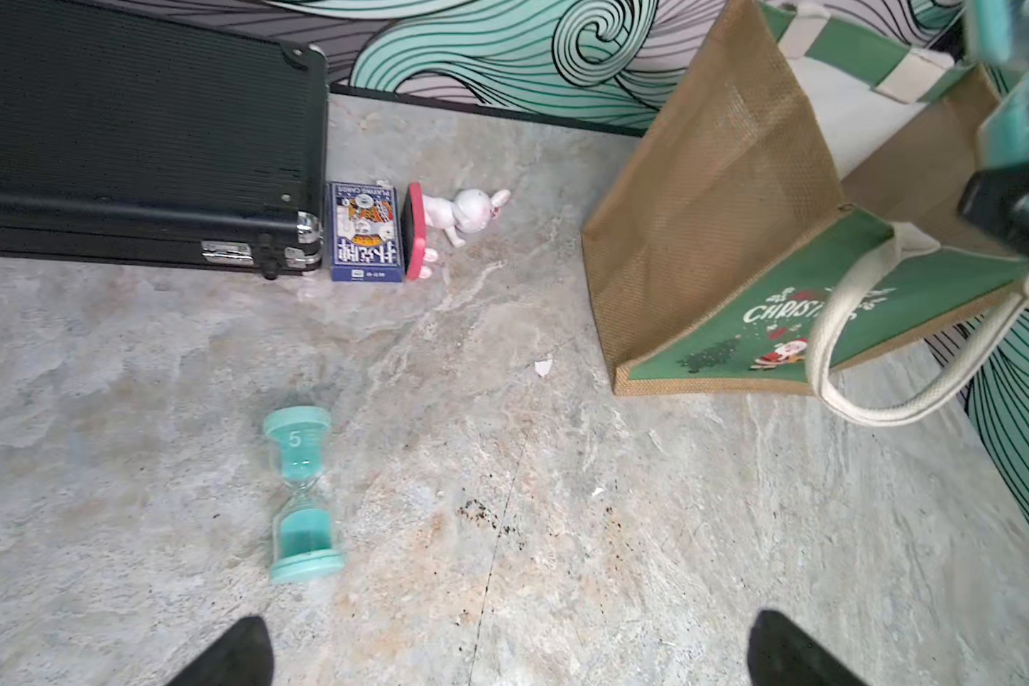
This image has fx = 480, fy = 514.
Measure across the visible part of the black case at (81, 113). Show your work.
True size ~ 20.0 cm
Opposite edges: (73, 259), (88, 2)
Size in the image = sqrt((88 - 73)**2 + (259 - 2)**2) = 257 px
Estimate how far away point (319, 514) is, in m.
0.307
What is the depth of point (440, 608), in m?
0.329
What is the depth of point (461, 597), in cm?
33.6
